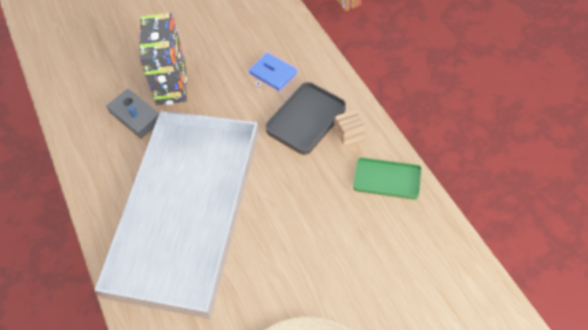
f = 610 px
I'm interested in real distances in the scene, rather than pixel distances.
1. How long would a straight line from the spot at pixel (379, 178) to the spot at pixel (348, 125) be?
~9 centimetres
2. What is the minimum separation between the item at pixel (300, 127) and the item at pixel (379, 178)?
~7 centimetres
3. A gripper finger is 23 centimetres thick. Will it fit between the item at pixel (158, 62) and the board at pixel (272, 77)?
no
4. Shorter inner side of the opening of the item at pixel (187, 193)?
~15 centimetres
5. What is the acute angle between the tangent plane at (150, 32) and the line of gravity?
~90 deg
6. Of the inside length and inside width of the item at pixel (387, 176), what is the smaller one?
~5 centimetres
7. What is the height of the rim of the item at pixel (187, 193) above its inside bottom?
~3 centimetres
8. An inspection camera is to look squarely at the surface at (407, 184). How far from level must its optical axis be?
~90 deg
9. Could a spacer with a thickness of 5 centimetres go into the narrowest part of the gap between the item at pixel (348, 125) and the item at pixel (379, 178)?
no
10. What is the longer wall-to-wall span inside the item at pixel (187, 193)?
~30 centimetres
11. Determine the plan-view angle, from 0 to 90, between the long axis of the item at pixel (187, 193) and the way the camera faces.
~13 deg
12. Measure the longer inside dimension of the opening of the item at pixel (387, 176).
~9 centimetres
